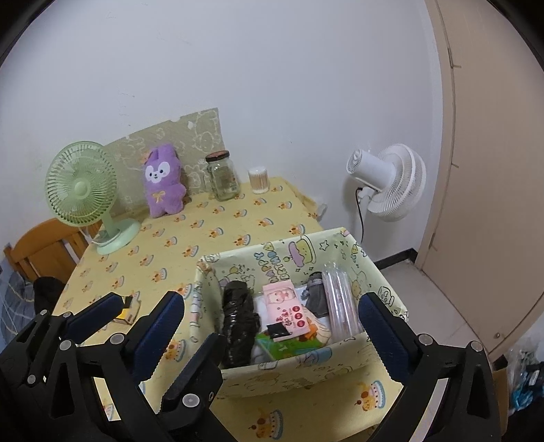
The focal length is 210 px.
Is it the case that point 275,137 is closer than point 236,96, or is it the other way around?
point 236,96

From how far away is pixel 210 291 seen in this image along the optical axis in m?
0.239

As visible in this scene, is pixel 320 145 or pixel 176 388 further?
pixel 320 145

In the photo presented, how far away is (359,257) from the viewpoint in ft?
0.748

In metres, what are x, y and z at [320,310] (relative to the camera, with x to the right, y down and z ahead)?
(0.060, 0.111, 0.244)

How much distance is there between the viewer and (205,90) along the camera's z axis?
1.834 ft

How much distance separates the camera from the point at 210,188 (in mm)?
725

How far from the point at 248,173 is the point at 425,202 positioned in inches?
39.51

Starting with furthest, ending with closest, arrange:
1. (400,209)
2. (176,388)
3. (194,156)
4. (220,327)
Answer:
(194,156)
(400,209)
(220,327)
(176,388)

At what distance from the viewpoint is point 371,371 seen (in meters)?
0.182

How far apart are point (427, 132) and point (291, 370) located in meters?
1.129

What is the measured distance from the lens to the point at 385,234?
1058mm

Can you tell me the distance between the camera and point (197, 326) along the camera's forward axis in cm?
17.0

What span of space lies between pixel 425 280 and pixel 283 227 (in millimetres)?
1203

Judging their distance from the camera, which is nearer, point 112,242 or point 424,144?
point 112,242

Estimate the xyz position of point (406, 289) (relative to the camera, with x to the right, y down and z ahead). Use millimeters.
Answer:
(830, 405, 1068)

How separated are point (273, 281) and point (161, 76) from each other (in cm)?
68.4

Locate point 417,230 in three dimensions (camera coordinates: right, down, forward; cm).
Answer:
(89.0, 4.2, 107.9)

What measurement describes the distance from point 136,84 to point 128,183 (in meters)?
0.351

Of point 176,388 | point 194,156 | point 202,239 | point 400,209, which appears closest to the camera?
point 176,388

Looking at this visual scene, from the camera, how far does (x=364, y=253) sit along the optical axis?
223 millimetres

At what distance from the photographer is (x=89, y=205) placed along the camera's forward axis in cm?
37.7

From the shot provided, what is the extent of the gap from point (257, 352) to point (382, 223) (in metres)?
1.012
